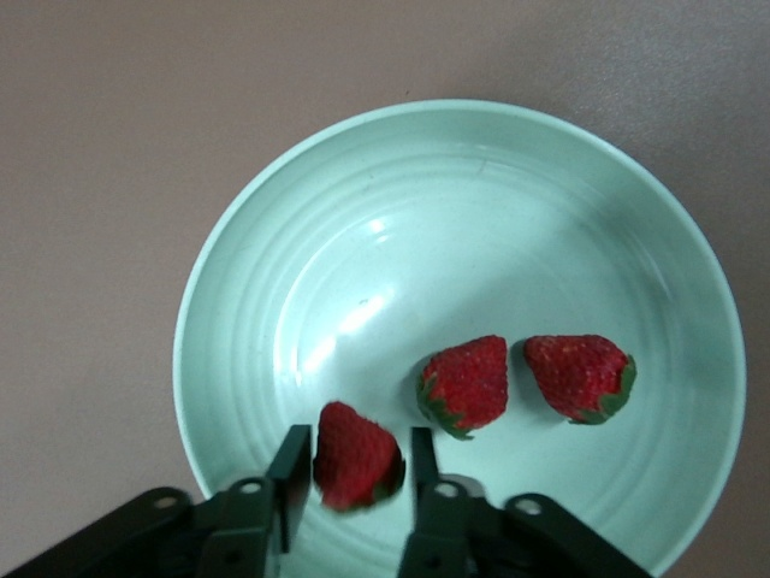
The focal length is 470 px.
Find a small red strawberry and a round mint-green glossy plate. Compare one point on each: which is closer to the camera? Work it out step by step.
Small red strawberry: at (584, 376), depth ≈ 15.5 cm
Round mint-green glossy plate: at (424, 228), depth ≈ 17.9 cm
Compare the depths: 15.5 < 17.9
Closer: small red strawberry
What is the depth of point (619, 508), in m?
0.18
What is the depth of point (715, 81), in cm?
16.7
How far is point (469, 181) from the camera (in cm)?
17.2
